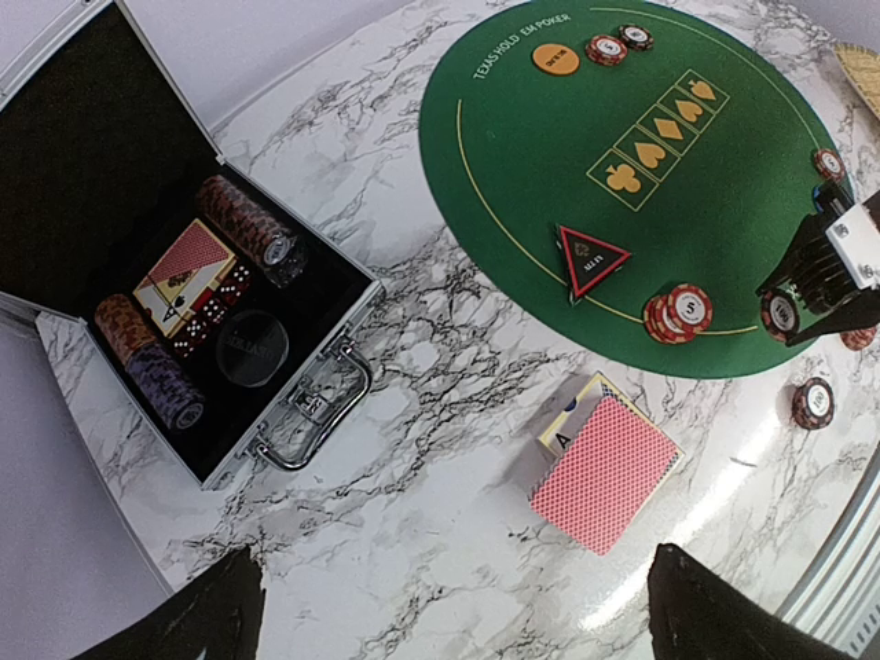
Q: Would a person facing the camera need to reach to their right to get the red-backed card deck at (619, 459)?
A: no
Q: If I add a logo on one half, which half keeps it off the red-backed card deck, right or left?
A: left
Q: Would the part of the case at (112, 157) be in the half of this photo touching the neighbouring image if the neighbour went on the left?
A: yes
